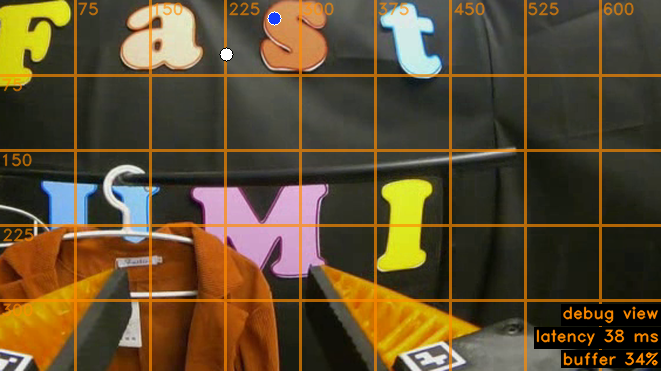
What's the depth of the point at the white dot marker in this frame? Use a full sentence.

The distance between the lens and the point at the white dot marker is 92.1 centimetres.

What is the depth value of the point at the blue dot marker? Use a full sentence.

The distance between the camera and the point at the blue dot marker comes out to 96.6 centimetres.

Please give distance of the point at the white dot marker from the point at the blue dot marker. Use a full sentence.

The distance separating the point at the white dot marker and the point at the blue dot marker is roughly 19.8 centimetres.

